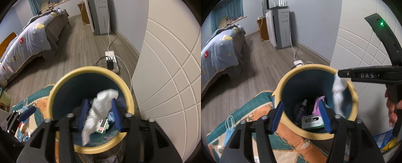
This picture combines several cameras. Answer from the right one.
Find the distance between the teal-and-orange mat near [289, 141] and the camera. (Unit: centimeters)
14.5 centimeters.
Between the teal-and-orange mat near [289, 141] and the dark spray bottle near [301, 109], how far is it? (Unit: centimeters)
22.0 centimeters.
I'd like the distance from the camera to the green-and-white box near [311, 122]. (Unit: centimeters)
31.1 centimeters.
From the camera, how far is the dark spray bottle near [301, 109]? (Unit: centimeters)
36.3 centimeters.
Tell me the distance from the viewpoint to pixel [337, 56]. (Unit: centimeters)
37.9 centimeters.
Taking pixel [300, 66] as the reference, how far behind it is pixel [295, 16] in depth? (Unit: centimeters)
40.1 centimeters.
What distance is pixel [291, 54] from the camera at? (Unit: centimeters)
86.0 centimeters.
